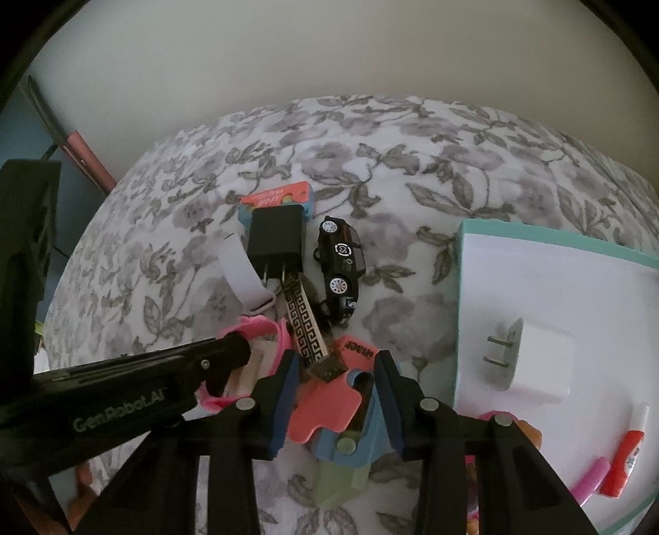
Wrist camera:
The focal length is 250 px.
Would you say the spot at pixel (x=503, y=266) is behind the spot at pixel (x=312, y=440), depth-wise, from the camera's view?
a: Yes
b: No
a
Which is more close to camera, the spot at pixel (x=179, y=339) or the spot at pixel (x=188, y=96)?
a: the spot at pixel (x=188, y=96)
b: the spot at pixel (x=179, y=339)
b
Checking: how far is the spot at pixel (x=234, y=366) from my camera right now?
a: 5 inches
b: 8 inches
a
